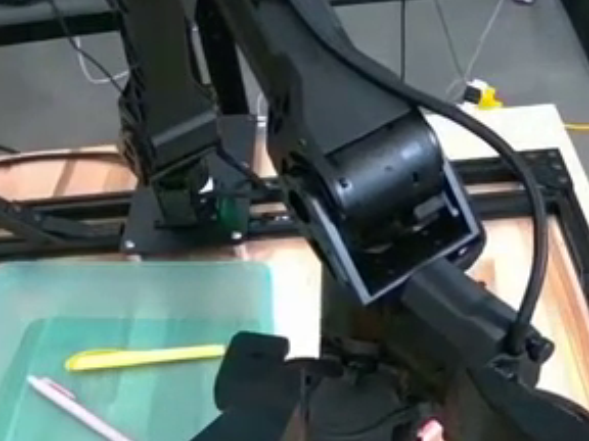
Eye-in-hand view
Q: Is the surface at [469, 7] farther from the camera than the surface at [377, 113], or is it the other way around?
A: The surface at [469, 7]
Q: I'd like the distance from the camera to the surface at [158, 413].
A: 54.1 cm
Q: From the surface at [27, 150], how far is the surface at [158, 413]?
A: 211.7 cm
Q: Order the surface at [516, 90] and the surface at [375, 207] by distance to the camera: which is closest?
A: The surface at [375, 207]
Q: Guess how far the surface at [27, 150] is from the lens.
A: 244.2 cm
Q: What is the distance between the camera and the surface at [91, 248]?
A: 68.0 cm
